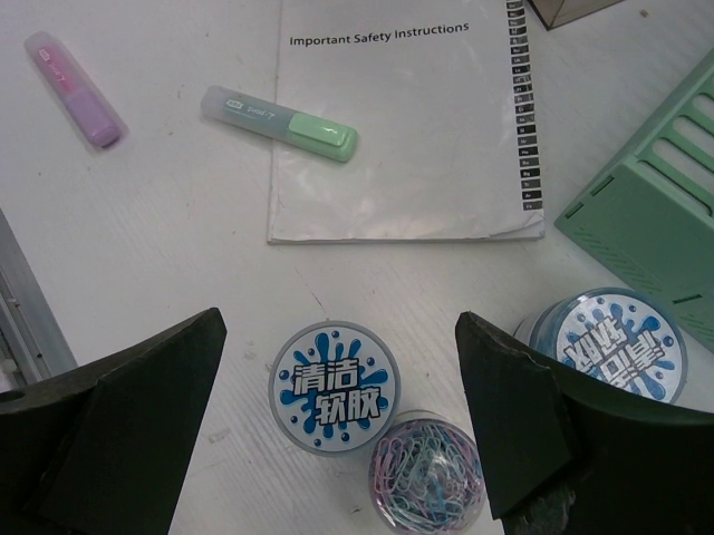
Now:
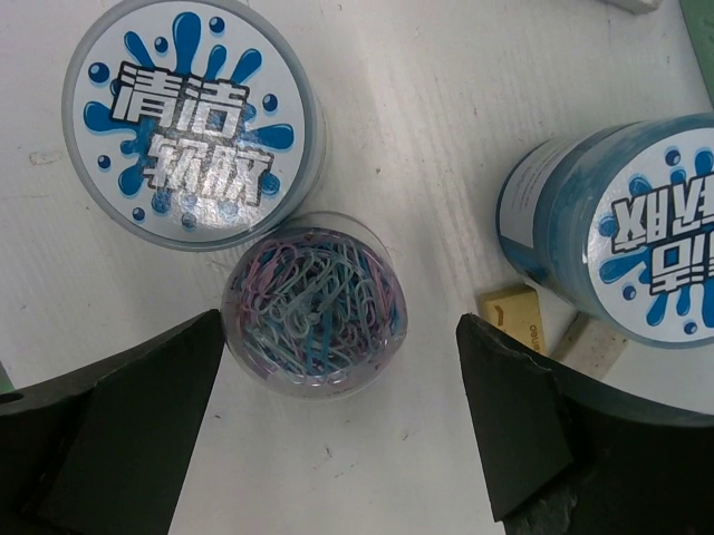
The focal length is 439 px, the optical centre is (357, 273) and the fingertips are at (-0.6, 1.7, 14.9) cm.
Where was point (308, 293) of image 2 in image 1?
[417, 465]
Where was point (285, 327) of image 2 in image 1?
[410, 494]
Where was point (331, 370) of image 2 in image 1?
[451, 517]
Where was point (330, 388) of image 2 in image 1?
[453, 531]
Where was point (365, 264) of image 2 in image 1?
[444, 434]
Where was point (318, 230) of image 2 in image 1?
[409, 422]
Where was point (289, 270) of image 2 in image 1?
[400, 454]
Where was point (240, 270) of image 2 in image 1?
[371, 464]
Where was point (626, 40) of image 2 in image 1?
[538, 254]
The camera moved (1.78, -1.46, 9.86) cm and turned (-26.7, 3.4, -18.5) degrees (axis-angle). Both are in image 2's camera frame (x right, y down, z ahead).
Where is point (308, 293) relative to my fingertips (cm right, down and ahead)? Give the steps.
Match in image 1: (417, 465)
Lens distortion: small
With the camera's turn undone = (417, 465) rotated by (26.7, -3.4, 18.5) degrees = (360, 256)
Disparity in x = 360 - 308 = 52 px
Pixels from centre = 360 - 357 = 3 px
Depth = (focal length * move right - pixels from centre * move ahead) / disparity = (439 * 1.78 - 3 * 9.86) / 52 = (781.42 - 29.58) / 52 = 751.84 / 52 = 14.5 cm
Right of the camera = (x - centre x) * depth / focal length = (308 - 357) * 14.5 / 439 = -1.6 cm
Down from the camera = (y - centre y) * depth / focal length = (293 - 273) * 14.5 / 439 = 0.7 cm
From the fingertips = (right, down, depth) - fingertips = (-1.6, 0.7, 14.5) - (-0.6, 1.7, 14.9) = (-1.0, -1.0, -0.4) cm
Would closing now pinch that exact spot? maybe
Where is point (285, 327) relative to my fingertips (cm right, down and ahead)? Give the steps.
Match in image 1: (410, 494)
Lens distortion: small
With the camera's turn undone = (410, 494) rotated by (26.7, -3.4, 18.5) degrees = (346, 277)
Disparity in x = 346 - 285 = 61 px
Pixels from centre = 346 - 357 = -11 px
Depth = (focal length * move right - pixels from centre * move ahead) / disparity = (439 * 1.78 - (-11) * 9.86) / 61 = (781.42 - (-108.46)) / 61 = 889.88 / 61 = 14.6 cm
Right of the camera = (x - centre x) * depth / focal length = (285 - 357) * 14.6 / 439 = -2.4 cm
Down from the camera = (y - centre y) * depth / focal length = (327 - 273) * 14.6 / 439 = 1.8 cm
From the fingertips = (right, down, depth) - fingertips = (-2.4, 1.8, 14.6) - (-0.6, 1.7, 14.9) = (-1.8, 0.1, -0.3) cm
Would closing now pinch that exact spot? yes
